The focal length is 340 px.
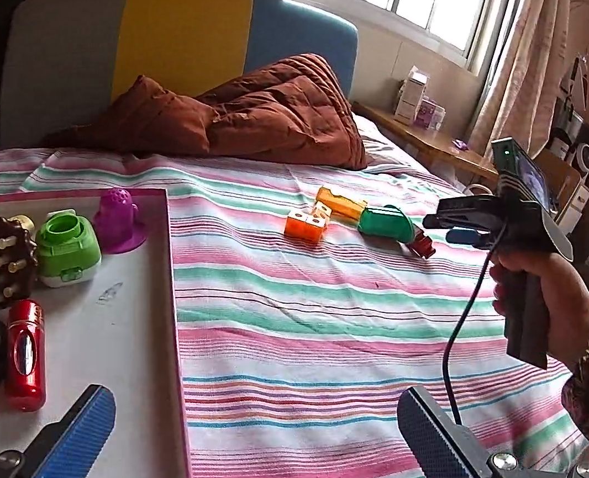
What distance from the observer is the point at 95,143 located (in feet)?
1.35

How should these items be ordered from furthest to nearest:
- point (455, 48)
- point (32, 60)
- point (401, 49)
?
point (455, 48)
point (401, 49)
point (32, 60)

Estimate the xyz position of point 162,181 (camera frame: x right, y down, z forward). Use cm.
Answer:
(-15.0, -7.0, 37.0)

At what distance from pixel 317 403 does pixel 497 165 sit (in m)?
0.28

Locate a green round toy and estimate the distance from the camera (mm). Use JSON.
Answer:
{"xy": [68, 247], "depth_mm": 198}

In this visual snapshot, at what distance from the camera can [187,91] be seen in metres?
0.89

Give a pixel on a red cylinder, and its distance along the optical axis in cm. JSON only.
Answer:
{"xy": [25, 355], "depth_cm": 13.4}

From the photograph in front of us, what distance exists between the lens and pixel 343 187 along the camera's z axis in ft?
1.72

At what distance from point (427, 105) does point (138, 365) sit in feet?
4.90

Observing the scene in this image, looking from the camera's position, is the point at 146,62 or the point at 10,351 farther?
the point at 146,62

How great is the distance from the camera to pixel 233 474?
14.1 cm

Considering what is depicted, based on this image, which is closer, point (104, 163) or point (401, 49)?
point (104, 163)

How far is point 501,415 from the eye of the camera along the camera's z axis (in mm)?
223

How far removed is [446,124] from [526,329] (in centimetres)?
166.1

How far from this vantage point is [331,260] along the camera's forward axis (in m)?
0.34

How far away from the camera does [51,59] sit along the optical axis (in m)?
0.69

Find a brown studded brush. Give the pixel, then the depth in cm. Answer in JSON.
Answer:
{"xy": [1, 255], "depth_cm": 16.0}

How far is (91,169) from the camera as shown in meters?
0.37

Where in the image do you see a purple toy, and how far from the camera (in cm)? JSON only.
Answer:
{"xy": [119, 222], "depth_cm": 25.9}

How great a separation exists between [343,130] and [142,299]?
19.34 inches

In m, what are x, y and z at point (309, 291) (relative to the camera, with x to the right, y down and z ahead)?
(0.013, 0.045, 0.291)
